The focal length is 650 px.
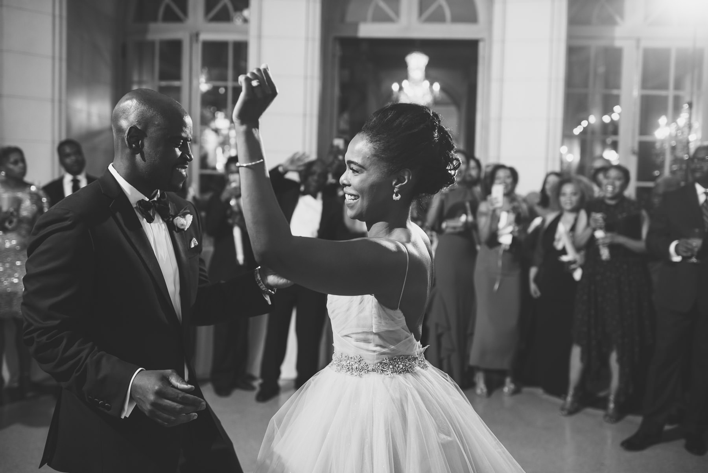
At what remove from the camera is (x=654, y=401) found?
166 inches

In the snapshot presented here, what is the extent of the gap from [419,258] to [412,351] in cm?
30

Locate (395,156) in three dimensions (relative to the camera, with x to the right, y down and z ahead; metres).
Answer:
(0.11, -0.21, 1.70)

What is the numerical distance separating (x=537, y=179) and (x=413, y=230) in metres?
5.51

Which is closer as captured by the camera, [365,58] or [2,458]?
[2,458]

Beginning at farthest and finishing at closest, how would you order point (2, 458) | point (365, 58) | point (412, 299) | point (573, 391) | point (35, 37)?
1. point (365, 58)
2. point (35, 37)
3. point (573, 391)
4. point (2, 458)
5. point (412, 299)

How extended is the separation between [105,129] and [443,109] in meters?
15.6

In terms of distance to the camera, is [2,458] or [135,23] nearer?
[2,458]

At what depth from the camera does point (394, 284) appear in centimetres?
166

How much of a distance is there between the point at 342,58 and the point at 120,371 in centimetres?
1074

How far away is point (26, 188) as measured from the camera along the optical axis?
4.88 m

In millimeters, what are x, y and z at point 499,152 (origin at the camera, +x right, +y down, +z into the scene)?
(1615, -935, 7148)

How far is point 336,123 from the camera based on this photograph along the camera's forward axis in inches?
315

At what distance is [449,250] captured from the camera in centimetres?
549

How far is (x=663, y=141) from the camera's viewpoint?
25.1 ft

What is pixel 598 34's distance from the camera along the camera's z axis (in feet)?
25.3

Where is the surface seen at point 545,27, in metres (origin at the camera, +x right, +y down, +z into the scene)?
(2.11, -2.29, 7.09)

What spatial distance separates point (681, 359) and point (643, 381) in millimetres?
819

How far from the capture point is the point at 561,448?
13.9 feet

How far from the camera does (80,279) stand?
5.58ft

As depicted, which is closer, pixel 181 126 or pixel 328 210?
pixel 181 126

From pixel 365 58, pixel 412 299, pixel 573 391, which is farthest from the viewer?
pixel 365 58

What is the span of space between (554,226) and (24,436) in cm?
419
